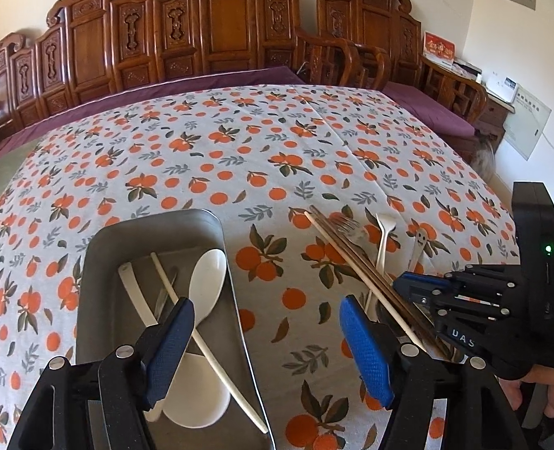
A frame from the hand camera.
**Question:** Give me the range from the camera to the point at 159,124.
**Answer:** 43cm.

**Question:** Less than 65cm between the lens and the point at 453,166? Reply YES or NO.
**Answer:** YES.

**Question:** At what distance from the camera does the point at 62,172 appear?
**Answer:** 33cm.

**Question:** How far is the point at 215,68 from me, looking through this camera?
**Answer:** 103cm.

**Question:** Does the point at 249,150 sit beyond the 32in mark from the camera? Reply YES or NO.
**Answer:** NO.

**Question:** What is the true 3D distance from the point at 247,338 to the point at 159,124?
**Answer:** 42cm.

